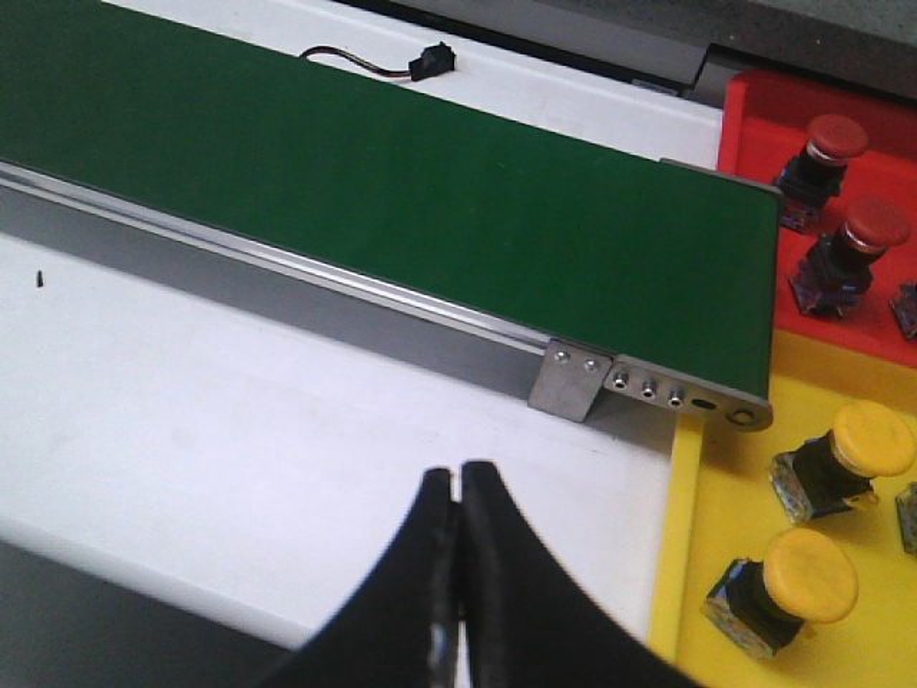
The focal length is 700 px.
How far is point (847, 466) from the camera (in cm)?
33.2
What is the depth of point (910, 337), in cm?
45.0
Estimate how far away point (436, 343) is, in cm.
42.4
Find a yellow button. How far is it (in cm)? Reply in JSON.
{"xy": [810, 576], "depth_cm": 28.9}
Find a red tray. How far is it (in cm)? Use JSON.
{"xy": [771, 106], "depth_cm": 56.5}
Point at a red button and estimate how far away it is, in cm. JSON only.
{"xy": [836, 135], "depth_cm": 45.2}
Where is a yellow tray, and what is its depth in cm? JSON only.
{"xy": [724, 515], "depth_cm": 38.0}
